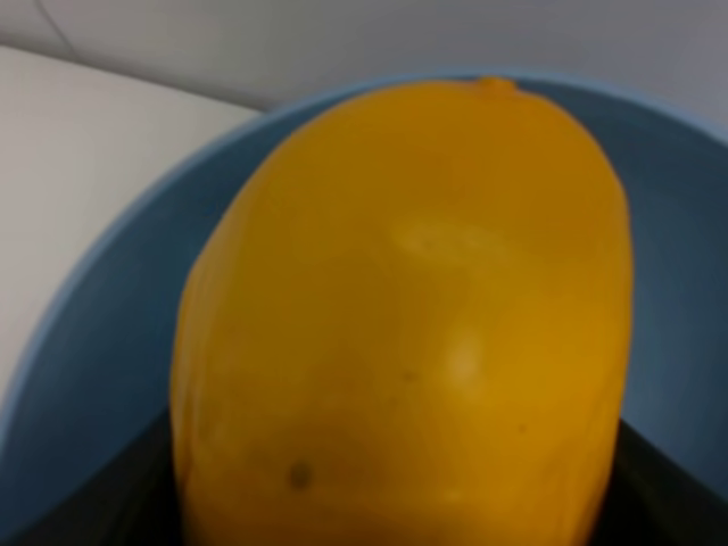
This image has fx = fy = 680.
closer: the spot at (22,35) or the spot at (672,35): spot at (672,35)
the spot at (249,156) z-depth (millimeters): 179
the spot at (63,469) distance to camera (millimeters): 182
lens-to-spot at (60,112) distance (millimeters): 306
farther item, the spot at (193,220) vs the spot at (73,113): spot at (73,113)
